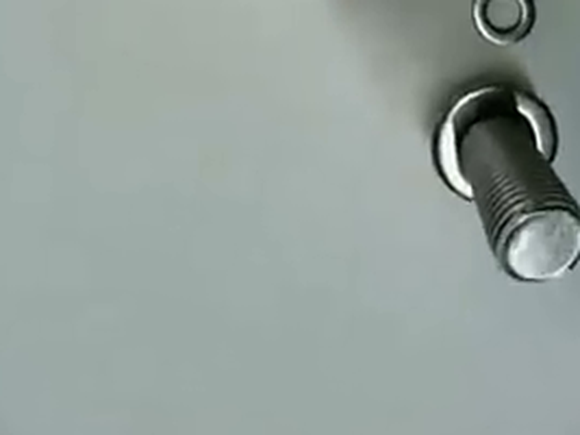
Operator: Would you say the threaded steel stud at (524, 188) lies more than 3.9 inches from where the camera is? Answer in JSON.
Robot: {"value": false}
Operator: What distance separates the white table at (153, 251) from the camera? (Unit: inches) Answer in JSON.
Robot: {"value_in": 7.2}
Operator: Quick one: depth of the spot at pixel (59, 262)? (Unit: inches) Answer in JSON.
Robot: {"value_in": 8.0}
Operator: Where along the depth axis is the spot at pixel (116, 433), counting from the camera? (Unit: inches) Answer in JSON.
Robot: {"value_in": 11.4}
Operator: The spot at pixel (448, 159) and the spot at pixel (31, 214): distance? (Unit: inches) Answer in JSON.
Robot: {"value_in": 7.2}
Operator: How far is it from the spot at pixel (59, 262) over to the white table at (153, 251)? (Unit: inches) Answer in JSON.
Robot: {"value_in": 2.4}
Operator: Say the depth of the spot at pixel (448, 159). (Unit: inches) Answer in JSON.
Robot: {"value_in": 4.7}
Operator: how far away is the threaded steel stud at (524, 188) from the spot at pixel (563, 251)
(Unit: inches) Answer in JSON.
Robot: {"value_in": 0.6}
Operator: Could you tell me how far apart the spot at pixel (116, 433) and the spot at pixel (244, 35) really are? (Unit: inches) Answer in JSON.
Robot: {"value_in": 11.3}
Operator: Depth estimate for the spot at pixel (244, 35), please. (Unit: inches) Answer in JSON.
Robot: {"value_in": 5.1}
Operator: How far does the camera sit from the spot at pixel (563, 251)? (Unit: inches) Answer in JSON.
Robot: {"value_in": 2.9}
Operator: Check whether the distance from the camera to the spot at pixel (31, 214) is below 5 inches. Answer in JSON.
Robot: {"value": false}
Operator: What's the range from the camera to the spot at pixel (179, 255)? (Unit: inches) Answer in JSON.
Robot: {"value_in": 7.1}
